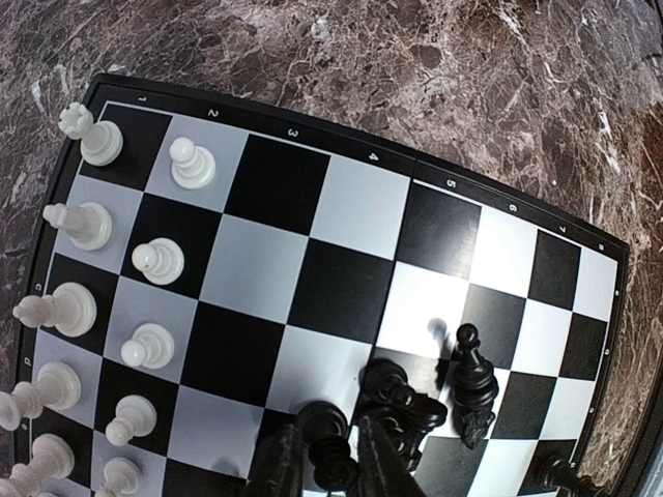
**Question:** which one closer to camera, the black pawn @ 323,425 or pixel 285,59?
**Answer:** the black pawn @ 323,425

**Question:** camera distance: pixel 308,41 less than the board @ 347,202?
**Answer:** no

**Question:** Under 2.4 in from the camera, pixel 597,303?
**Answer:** no

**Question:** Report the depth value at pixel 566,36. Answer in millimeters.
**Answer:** approximately 177 mm

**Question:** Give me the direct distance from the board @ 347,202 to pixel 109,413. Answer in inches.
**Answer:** approximately 4.8 in

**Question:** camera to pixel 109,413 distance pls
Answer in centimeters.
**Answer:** approximately 10.8 cm

